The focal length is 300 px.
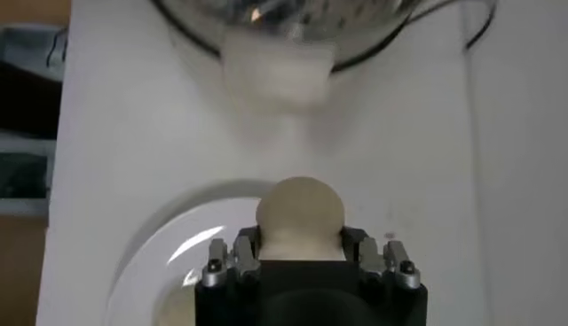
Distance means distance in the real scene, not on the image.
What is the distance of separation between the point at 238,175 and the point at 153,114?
0.458ft

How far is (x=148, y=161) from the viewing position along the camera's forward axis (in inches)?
15.10

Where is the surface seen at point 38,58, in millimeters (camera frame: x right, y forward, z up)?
(-775, 910, 336)

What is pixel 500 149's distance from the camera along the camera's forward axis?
41.2 centimetres

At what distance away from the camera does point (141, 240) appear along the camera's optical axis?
1.211 feet

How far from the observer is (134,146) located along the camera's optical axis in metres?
0.384

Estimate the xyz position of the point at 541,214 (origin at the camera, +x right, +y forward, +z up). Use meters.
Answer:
(0.310, 0.355, -0.059)

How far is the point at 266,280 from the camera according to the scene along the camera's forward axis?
15.1cm

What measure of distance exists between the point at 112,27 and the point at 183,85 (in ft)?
0.414

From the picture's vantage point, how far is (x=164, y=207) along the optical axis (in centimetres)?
37.8

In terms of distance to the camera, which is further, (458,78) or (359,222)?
(458,78)

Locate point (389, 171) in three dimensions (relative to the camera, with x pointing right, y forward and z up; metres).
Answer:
(0.149, 0.429, -0.007)

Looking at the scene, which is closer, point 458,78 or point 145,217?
point 145,217

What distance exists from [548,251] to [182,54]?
1.737 ft

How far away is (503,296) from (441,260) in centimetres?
9.2

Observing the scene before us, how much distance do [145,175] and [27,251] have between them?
98.7cm

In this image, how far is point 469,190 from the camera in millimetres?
443

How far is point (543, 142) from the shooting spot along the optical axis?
355 millimetres

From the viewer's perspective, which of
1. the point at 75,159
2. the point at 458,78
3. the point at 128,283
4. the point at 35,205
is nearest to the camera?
the point at 128,283

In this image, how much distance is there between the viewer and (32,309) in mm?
985

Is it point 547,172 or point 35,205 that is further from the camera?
point 35,205

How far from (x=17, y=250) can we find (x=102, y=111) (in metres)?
0.987

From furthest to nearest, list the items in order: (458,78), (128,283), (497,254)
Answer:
(458,78) → (497,254) → (128,283)
